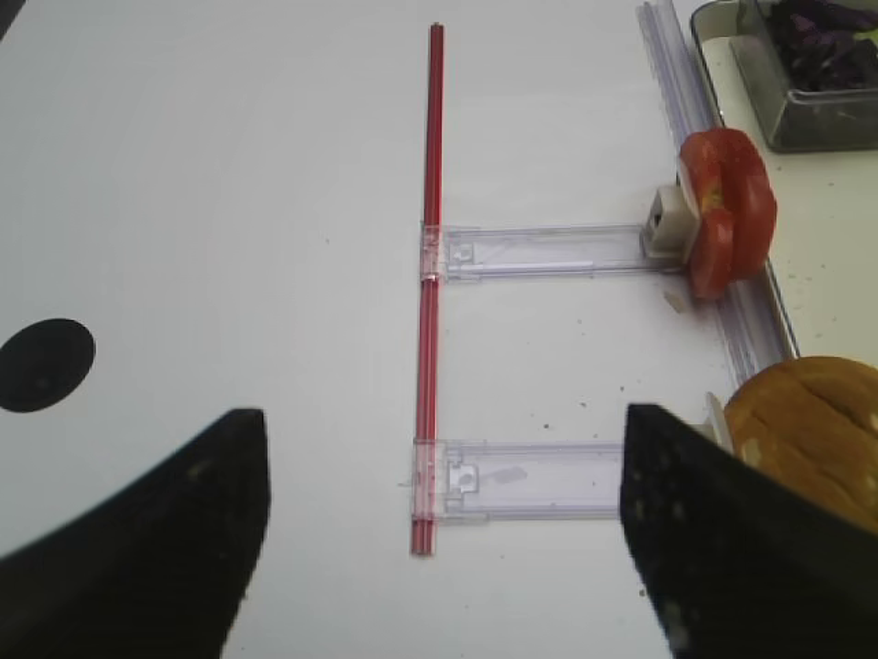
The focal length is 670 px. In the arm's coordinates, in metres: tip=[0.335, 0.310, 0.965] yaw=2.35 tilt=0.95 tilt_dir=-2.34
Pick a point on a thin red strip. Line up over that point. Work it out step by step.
Thin red strip: pixel (425, 426)
Spot straight below the gripper: (457, 624)
Error right in the image ≈ -0.015 m
Error up in the image ≈ 0.093 m
Image right, in the arm's axes = (cos(yaw), sin(yaw)) = (cos(2.35), sin(2.35)) = (-0.703, 0.711)
Image up, in the arm's axes = (-sin(yaw), cos(yaw)) = (-0.711, -0.703)
Move = error right × image right + error up × image up = -0.015 × (-0.703, 0.711) + 0.093 × (-0.711, -0.703) = (-0.056, -0.076) m
Target = tip + move = (0.335, 0.310) + (-0.056, -0.076) = (0.279, 0.234) m
Length of the move = √((-0.056)² + (-0.076)²) = 0.094 m
Lined up before moving (within 0.02 m)? 0.094 ≥ 0.02, so no
